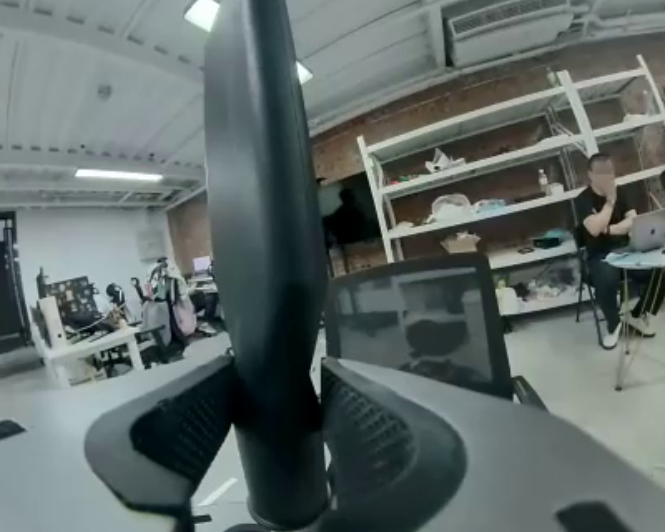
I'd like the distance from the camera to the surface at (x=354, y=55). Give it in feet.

Depth: 7.3 ft.

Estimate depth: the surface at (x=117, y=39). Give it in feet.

It's about 3.2 ft away.

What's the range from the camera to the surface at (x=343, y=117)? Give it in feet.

Looks like 9.8 ft.

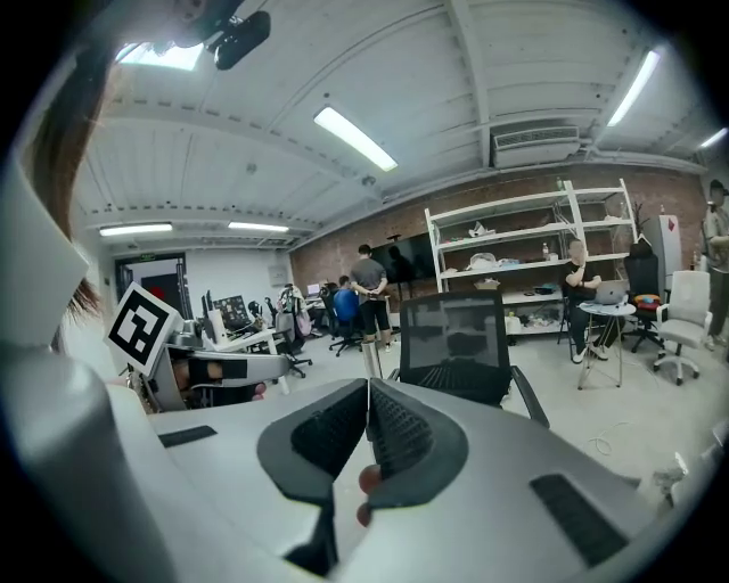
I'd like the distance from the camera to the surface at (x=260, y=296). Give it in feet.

Depth: 15.3 ft.

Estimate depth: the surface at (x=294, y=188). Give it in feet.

It's about 8.7 ft away.

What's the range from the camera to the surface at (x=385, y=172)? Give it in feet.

Looks like 8.7 ft.

